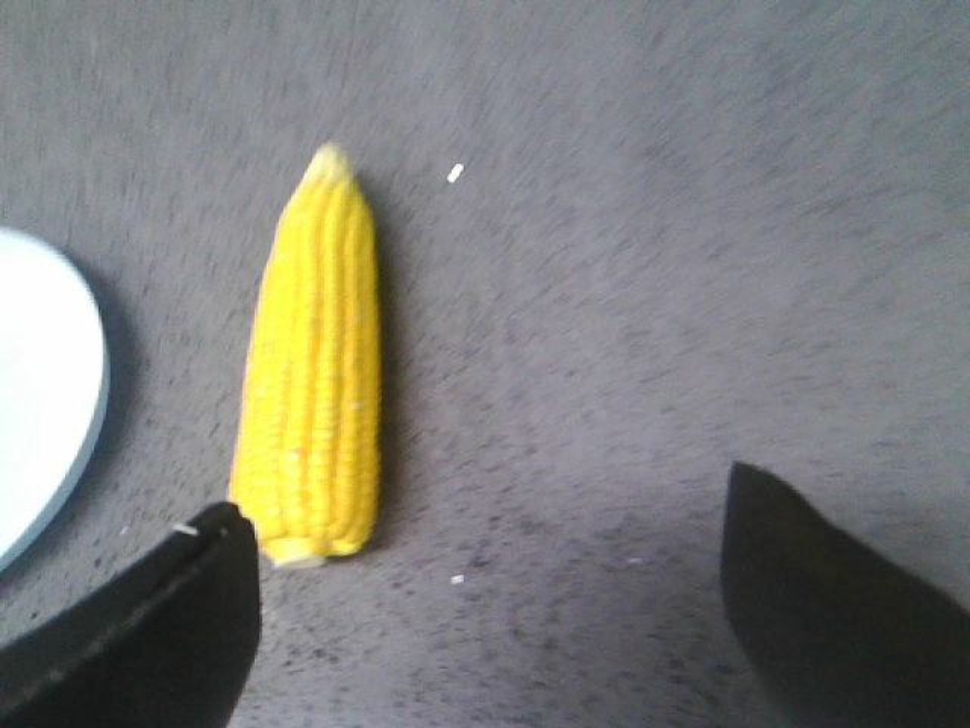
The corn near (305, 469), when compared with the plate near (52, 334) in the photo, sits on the right.
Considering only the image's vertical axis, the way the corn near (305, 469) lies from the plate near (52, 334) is down.
